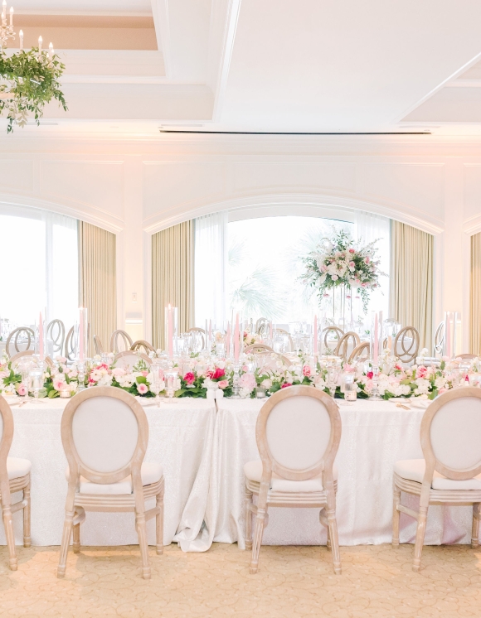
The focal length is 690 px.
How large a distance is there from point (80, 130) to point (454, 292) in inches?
239

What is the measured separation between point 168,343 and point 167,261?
19.3ft

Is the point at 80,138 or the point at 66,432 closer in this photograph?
the point at 66,432

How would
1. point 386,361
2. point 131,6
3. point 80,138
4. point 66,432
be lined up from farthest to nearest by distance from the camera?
point 80,138 > point 131,6 > point 386,361 > point 66,432

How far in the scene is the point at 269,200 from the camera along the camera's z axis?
1058 centimetres

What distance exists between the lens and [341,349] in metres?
9.12

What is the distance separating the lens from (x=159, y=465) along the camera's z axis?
4074 mm

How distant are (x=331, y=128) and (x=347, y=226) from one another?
2.77 meters

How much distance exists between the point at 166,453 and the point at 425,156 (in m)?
7.65

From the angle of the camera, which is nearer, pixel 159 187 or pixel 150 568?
pixel 150 568

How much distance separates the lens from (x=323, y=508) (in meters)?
4.00

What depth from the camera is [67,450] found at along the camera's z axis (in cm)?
372

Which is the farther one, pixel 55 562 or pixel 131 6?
pixel 131 6

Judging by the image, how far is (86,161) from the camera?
10.2m

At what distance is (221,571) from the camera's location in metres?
3.87

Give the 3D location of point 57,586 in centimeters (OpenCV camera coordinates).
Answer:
(-97, 147, 363)

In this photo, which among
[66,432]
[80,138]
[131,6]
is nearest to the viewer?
[66,432]

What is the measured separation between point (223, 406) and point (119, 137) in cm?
675

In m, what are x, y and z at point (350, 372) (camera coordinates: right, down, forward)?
(0.75, 0.43, 4.68)

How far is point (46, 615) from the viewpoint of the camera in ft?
10.8

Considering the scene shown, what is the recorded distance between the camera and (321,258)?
984cm

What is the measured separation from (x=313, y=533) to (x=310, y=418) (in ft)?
3.11

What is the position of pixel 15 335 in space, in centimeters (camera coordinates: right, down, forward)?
(-326, 38, 994)
